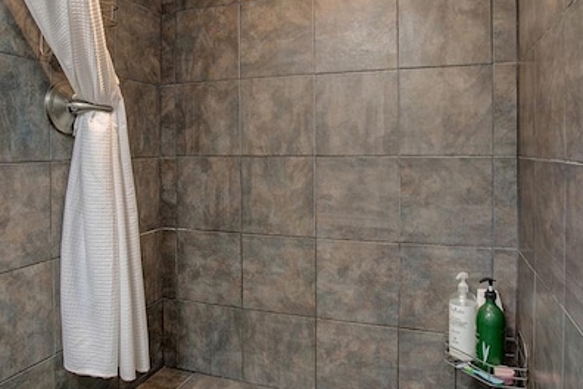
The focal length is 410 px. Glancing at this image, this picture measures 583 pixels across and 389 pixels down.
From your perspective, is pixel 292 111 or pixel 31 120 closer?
pixel 31 120

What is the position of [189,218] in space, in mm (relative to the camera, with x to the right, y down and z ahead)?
(-466, 103, 1877)

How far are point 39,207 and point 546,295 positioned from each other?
4.86 ft

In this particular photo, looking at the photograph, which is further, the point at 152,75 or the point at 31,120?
the point at 152,75

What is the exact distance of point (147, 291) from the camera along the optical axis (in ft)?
6.00

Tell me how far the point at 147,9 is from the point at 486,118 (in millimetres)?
1458

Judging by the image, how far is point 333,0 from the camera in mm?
1576

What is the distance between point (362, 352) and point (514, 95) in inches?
44.1

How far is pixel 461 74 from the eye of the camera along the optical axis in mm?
1478

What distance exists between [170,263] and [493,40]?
1615 millimetres

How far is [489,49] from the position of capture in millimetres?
1447

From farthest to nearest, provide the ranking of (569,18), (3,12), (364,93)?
1. (364,93)
2. (3,12)
3. (569,18)

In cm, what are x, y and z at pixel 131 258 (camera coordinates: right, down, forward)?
(-54, 21, 139)

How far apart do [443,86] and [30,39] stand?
141 centimetres

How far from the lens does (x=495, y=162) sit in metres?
1.49

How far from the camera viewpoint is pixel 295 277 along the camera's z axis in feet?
5.73

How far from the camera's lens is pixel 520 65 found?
1.38 metres

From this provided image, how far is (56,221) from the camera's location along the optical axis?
4.48 ft

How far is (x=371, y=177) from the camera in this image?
1609mm

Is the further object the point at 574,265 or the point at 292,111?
the point at 292,111

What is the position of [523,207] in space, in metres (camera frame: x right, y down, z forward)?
(0.76, 0.04, 1.39)

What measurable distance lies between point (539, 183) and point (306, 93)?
2.89ft

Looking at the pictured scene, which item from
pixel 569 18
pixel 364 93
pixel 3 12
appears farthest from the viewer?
pixel 364 93
